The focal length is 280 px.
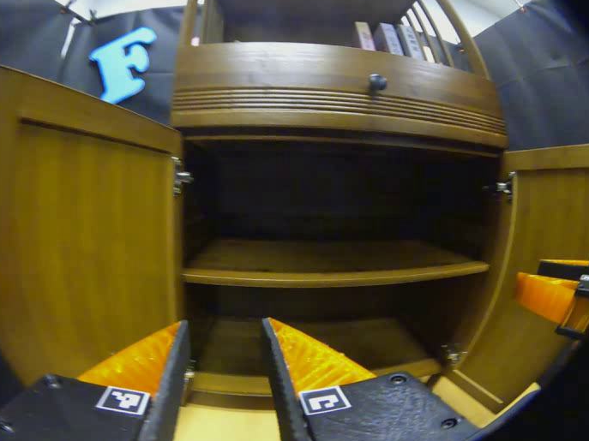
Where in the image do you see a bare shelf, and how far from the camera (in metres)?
[329,263], 0.451 metres

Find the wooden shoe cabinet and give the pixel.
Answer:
[333, 100]

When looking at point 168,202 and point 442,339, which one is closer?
point 168,202

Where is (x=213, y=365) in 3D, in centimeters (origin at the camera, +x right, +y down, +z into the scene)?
(-16.1, 38.1, 52.7)

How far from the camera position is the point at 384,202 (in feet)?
2.513

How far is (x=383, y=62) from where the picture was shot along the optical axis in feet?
1.077

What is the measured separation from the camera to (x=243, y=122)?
31.6 centimetres

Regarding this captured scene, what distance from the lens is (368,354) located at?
57.8 centimetres

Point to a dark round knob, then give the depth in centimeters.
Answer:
[376,83], 31.9 centimeters

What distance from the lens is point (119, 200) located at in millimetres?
215

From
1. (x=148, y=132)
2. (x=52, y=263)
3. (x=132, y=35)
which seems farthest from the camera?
(x=132, y=35)

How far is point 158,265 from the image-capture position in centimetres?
30.6

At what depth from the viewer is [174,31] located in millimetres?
700

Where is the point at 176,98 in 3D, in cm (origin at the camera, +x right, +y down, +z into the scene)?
(-14.9, -18.4, 30.2)

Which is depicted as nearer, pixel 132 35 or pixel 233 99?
pixel 233 99

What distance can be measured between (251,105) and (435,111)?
0.897ft

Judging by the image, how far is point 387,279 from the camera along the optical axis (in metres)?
0.382

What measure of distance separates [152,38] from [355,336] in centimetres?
127.4

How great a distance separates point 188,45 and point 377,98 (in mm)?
300

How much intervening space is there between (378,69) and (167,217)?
0.377 metres
